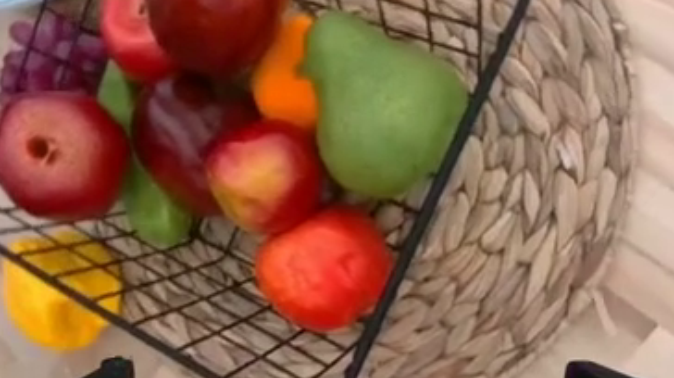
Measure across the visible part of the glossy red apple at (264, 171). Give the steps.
Physical size ≈ 5.9 cm
Edges: (249, 124), (284, 230)
Apparent size = sqrt((284 - 249)^2 + (230 - 124)^2) = 112 px
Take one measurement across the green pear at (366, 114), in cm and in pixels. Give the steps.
Physical size ≈ 7.2 cm
Edges: (335, 179), (400, 44)
Apparent size = sqrt((400 - 335)^2 + (179 - 44)^2) = 150 px
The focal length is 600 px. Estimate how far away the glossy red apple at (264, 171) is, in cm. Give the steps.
Distance from the camera = focal length * physical size / apparent size = 600 * 5.9 / 112 = 31.6 cm
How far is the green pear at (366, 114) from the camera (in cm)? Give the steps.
Distance from the camera = focal length * physical size / apparent size = 600 * 7.2 / 150 = 28.8 cm
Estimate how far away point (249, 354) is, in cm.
42.0
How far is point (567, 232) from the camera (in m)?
0.35
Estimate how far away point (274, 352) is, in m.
0.41
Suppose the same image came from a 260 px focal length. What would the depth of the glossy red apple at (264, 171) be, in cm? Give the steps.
Distance from the camera = focal length * physical size / apparent size = 260 * 5.9 / 112 = 13.7 cm
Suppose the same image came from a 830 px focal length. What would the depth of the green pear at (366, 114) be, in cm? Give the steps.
Distance from the camera = focal length * physical size / apparent size = 830 * 7.2 / 150 = 39.8 cm
